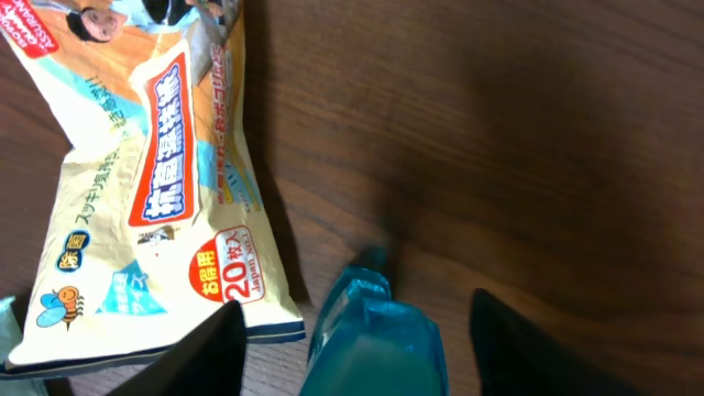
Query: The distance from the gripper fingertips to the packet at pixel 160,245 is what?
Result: From the end effector fingertips to the packet at pixel 160,245 it is 109 millimeters.
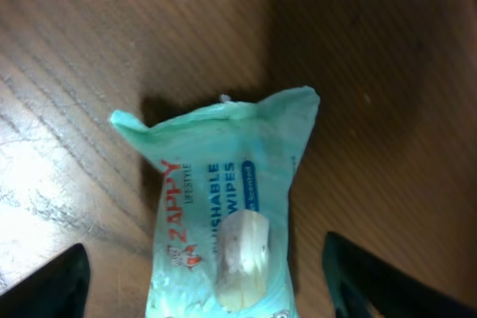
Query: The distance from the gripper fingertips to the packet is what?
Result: From the end effector fingertips to the packet it is 40 millimeters.
